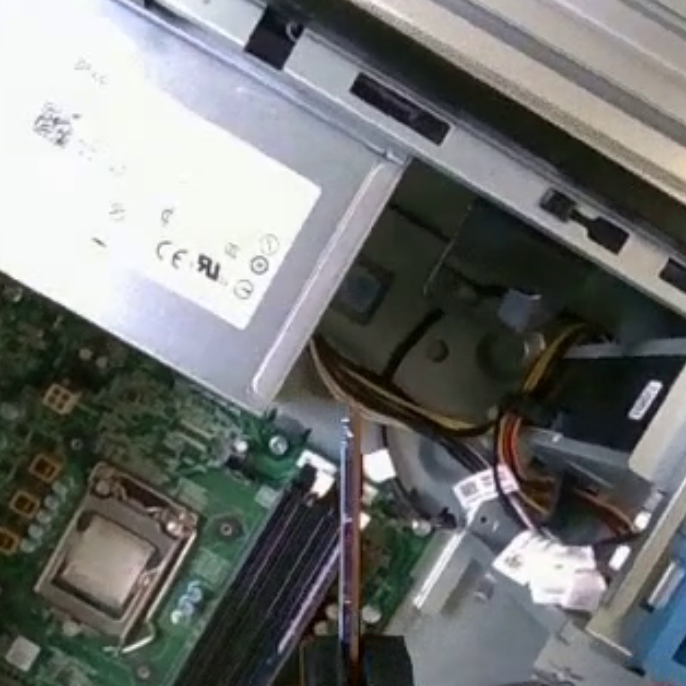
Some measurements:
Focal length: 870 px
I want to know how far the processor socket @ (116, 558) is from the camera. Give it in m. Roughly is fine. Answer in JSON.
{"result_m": 0.38}
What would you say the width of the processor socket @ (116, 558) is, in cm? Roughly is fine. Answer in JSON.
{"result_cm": 5}
